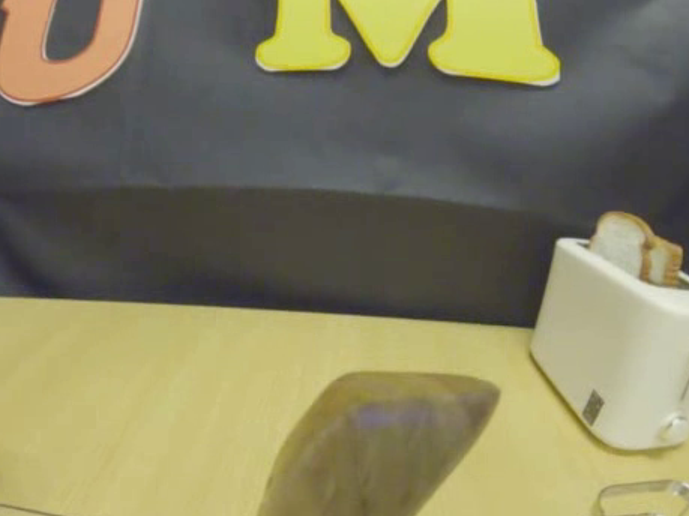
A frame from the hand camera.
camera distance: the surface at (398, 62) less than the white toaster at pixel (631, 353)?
no
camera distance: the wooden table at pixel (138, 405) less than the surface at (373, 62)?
yes
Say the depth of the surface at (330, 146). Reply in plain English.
Measured from the camera, the surface at (330, 146) is 582 mm away.
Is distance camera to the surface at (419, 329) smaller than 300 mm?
no
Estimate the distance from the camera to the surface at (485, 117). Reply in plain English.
Relative to the camera, the surface at (485, 117) sits at a depth of 543 mm.
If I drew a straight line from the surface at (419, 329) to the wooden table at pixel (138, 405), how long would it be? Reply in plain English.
Taking depth into account, the surface at (419, 329) and the wooden table at pixel (138, 405) are 356 mm apart.
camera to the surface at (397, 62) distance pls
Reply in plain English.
The estimated depth of the surface at (397, 62) from the camera is 545 mm.
